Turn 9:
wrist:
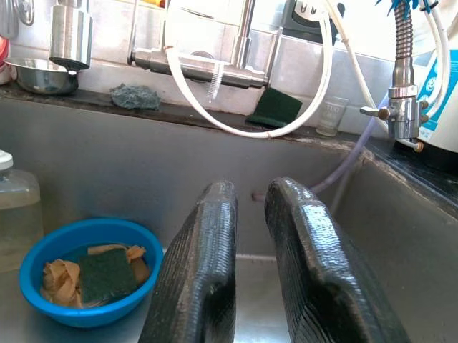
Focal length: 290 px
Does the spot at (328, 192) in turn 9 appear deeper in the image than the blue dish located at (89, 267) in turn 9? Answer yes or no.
yes
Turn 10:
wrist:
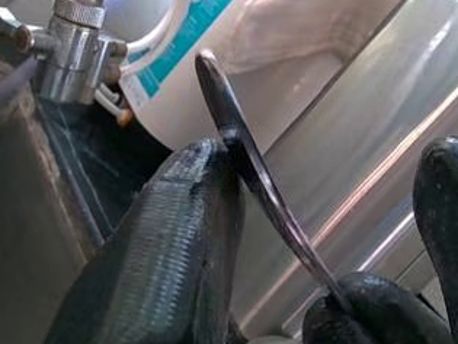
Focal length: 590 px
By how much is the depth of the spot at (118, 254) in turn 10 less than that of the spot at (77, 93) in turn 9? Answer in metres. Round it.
0.32
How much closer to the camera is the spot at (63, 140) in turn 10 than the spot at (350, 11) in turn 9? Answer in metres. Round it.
0.07
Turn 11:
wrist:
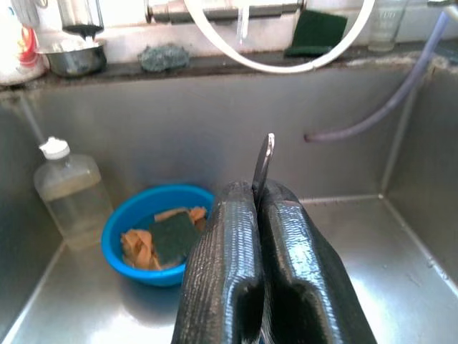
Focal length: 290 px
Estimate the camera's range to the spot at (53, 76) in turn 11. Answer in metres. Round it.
0.37
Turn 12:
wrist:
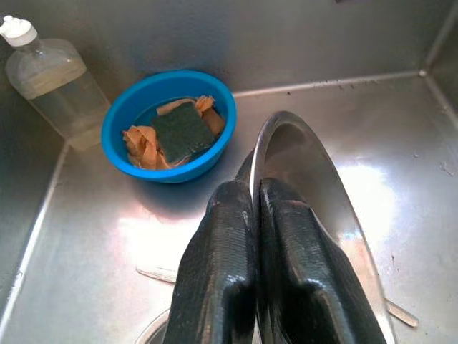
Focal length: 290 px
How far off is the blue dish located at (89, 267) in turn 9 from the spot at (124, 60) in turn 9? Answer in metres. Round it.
0.29
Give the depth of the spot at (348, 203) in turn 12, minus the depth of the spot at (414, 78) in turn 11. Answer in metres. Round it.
-0.14
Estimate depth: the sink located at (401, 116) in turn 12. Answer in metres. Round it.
0.37
